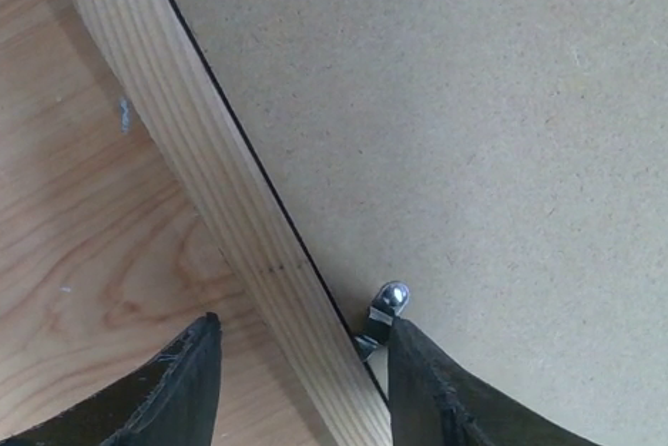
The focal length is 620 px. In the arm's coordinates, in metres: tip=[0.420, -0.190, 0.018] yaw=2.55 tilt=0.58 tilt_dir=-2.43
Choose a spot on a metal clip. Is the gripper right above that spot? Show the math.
Metal clip: at (392, 298)
Spot straight below the gripper: (302, 330)
Offset right in the image ≈ 0.022 m
Offset up in the image ≈ 0.007 m
Image right, in the arm's axes = (cos(yaw), sin(yaw)) = (cos(2.55), sin(2.55)) = (-0.830, 0.558)
Image up, in the arm's axes = (-sin(yaw), cos(yaw)) = (-0.558, -0.830)
Move = offset right × image right + offset up × image up = 0.022 × (-0.830, 0.558) + 0.007 × (-0.558, -0.830) = (-0.022, 0.006) m
New position = tip + move = (0.420, -0.190) + (-0.022, 0.006) = (0.398, -0.184) m
Length of the move = √((-0.022)² + 0.006²) = 0.023 m
Lined up (within 0.02 m)? 0.023 ≥ 0.02, so no
